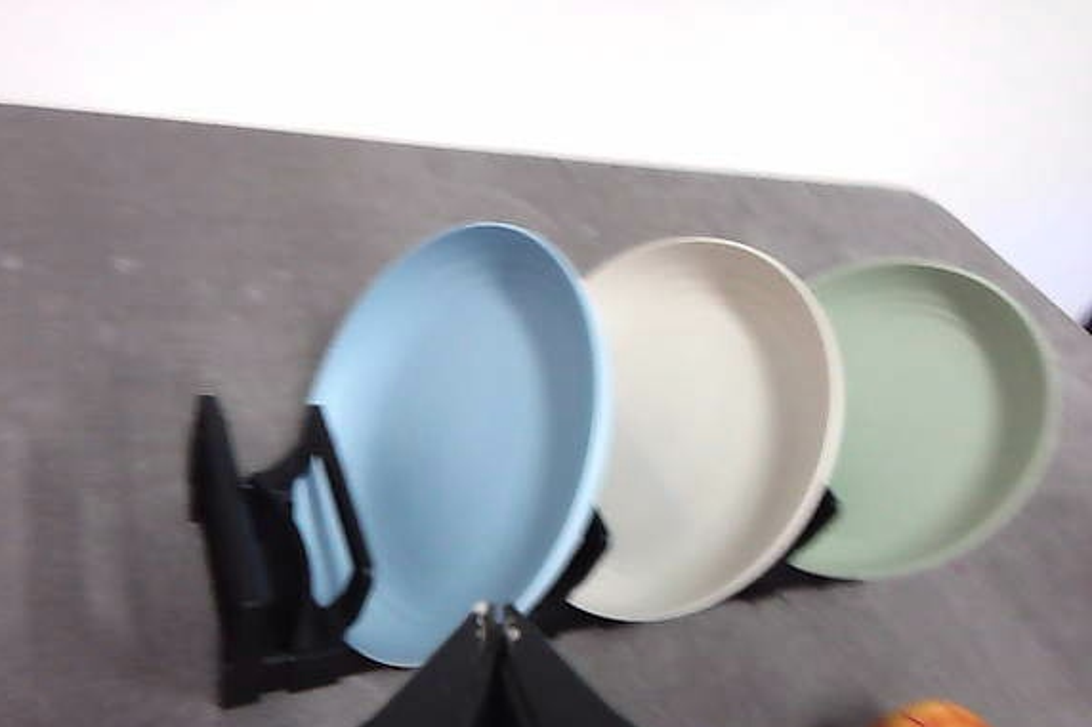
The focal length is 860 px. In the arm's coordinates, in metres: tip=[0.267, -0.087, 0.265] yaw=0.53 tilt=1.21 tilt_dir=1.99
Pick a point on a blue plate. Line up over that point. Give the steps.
Blue plate: at (466, 436)
Going straight down, the gripper lands: below the image
Gap right in the image ≈ 0.029 m
Gap up in the image ≈ 0.227 m
Image right, in the arm's axes = (cos(yaw), sin(yaw)) = (cos(0.53), sin(0.53)) = (0.863, 0.506)
Image up, in the arm's axes = (-sin(yaw), cos(yaw)) = (-0.506, 0.863)
Move = gap right × image right + gap up × image up = 0.029 × (0.863, 0.506) + 0.227 × (-0.506, 0.863) = (-0.090, 0.211) m
Goal = tip + move = (0.267, -0.087) + (-0.090, 0.211) = (0.177, 0.124) m
Distance to move = √((-0.090)² + 0.211²) = 0.229 m
Lined up already (within 0.02 m)? 0.229 ≥ 0.02, so no
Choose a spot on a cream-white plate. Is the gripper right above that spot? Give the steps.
Cream-white plate: at (711, 422)
Going straight down, the gripper lands: below the image
Gap right in the image ≈ 0.155 m
Gap up in the image ≈ 0.265 m
Image right, in the arm's axes = (cos(yaw), sin(yaw)) = (cos(0.53), sin(0.53)) = (0.863, 0.506)
Image up, in the arm's axes = (-sin(yaw), cos(yaw)) = (-0.506, 0.863)
Move = gap right × image right + gap up × image up = 0.155 × (0.863, 0.506) + 0.265 × (-0.506, 0.863) = (0.000, 0.307) m
Goal = tip + move = (0.267, -0.087) + (0.000, 0.307) = (0.267, 0.220) m
Distance to move = √(0.000² + 0.307²) = 0.307 m
Lined up (within 0.02 m)? 0.307 ≥ 0.02, so no
